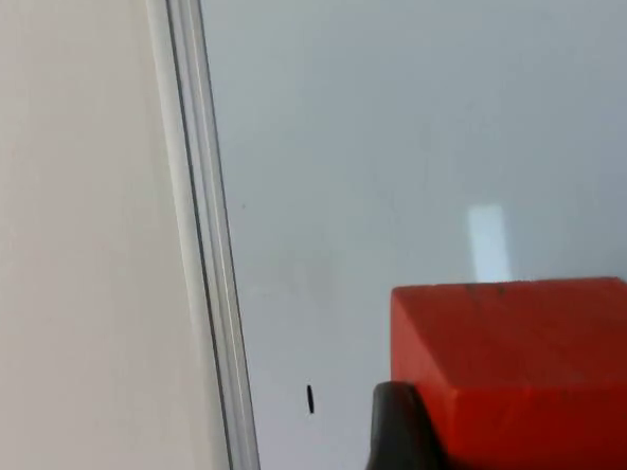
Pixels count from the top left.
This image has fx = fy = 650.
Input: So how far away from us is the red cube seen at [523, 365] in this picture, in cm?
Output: about 10.5 cm
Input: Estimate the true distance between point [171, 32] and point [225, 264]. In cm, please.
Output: about 8.6 cm
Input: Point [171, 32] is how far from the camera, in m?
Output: about 0.236 m
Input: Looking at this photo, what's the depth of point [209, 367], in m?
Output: about 0.247 m
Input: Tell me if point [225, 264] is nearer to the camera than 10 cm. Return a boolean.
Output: false
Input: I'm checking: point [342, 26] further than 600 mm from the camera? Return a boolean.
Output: false
